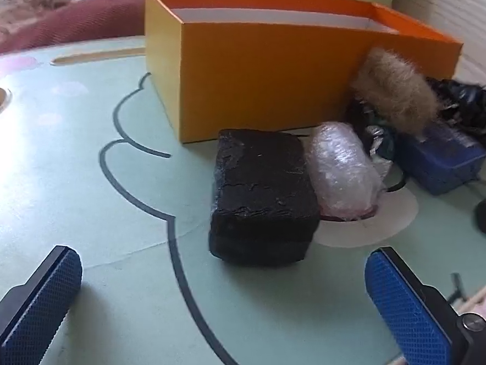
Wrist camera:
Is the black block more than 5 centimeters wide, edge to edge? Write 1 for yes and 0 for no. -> 0
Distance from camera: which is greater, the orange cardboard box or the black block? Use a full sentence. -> Of the orange cardboard box and the black block, the more remote from the camera is the orange cardboard box.
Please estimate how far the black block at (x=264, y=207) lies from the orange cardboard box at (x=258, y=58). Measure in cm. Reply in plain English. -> Straight-line distance, the black block at (x=264, y=207) to the orange cardboard box at (x=258, y=58): 8.7 centimeters.
